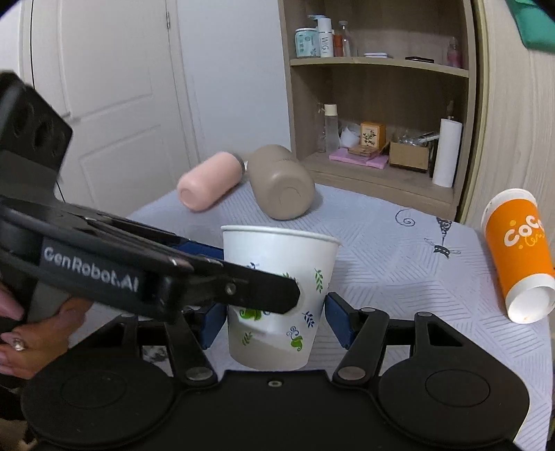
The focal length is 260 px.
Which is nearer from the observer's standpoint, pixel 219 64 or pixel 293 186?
pixel 293 186

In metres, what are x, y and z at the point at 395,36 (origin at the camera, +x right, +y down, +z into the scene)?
(0.388, -0.651, 0.560)

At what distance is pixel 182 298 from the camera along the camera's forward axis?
7.5 cm

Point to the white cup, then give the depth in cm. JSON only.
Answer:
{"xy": [279, 333], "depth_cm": 11.5}

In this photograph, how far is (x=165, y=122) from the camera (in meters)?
1.206

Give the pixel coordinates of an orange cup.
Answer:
[517,253]

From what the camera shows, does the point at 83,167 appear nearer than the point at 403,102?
No

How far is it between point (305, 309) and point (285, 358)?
0.027 meters

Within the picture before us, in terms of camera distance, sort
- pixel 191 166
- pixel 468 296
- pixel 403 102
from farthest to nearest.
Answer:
pixel 191 166 → pixel 403 102 → pixel 468 296

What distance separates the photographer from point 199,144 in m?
1.422

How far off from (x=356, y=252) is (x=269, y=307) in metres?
0.184

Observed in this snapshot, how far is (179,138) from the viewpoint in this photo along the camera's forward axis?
131.7cm

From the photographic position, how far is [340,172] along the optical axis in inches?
26.62

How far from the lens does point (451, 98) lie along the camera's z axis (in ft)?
1.865

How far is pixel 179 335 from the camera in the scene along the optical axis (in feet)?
0.247

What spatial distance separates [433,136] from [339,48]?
0.382 m

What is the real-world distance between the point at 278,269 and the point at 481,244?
0.986ft

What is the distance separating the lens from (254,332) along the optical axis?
0.116 meters

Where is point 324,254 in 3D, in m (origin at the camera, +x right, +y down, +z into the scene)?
(0.023, 0.007, 0.118)
